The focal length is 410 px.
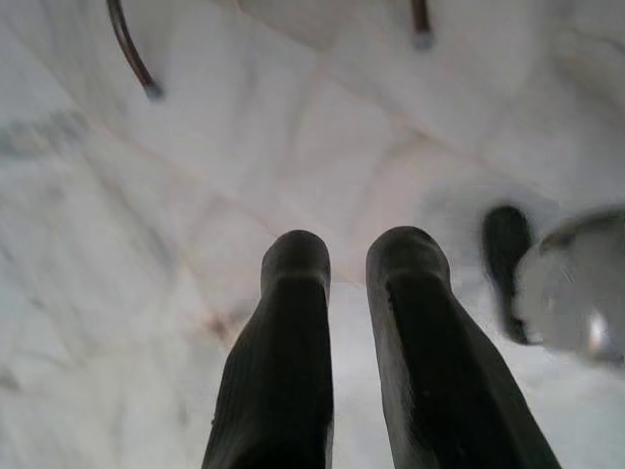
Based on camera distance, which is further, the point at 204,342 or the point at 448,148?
the point at 204,342

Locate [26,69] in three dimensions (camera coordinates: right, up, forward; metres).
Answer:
(-0.510, 0.295, 0.743)

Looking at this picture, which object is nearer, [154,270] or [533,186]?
[533,186]

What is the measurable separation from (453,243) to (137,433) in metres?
0.67

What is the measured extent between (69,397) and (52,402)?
4.7 cm

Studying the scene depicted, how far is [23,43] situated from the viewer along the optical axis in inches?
29.17

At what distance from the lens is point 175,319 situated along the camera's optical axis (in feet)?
2.24

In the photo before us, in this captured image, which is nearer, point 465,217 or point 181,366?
point 465,217

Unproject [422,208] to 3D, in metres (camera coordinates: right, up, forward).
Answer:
(0.145, 0.035, 0.540)

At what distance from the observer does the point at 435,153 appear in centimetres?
52.5

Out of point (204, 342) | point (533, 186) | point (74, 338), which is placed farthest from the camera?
point (74, 338)

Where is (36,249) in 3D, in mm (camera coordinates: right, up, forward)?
(-518, -29, 782)

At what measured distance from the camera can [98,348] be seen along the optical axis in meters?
0.77

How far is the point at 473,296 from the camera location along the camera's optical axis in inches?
21.29

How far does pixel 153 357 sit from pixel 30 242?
329 mm

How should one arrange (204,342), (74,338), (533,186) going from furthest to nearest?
1. (74,338)
2. (204,342)
3. (533,186)

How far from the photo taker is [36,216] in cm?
76.8

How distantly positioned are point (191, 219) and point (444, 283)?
1.947 feet

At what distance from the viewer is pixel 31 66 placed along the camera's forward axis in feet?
2.42

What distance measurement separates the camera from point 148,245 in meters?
0.68

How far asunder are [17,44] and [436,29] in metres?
0.73

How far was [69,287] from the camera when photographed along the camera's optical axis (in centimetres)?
77.1

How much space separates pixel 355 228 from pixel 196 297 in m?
0.28
